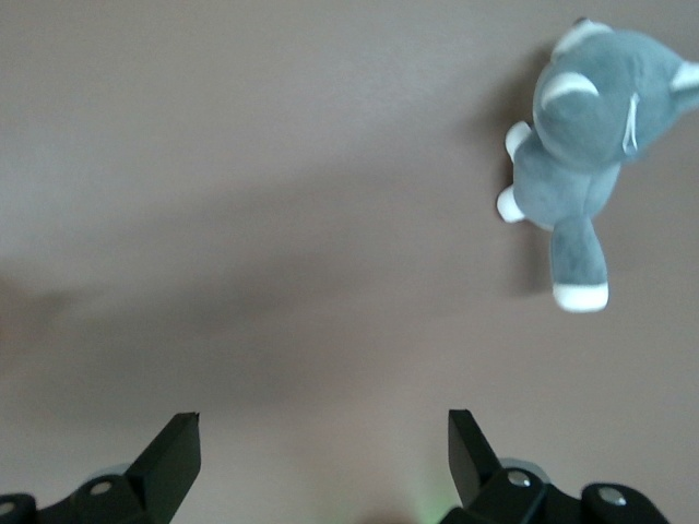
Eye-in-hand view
In the wrist cam, what up/down offset separates the end effector's pointing axis from the husky plush at (613, 87)? -> Up 179 mm
Given the gripper's current pointing direction, how far ahead of the fingertips is the husky plush at (613, 87)? -> 188 mm
How far left/right must the TCP travel to sit in line with the husky plush at (613, 87)? -> Right 220 mm
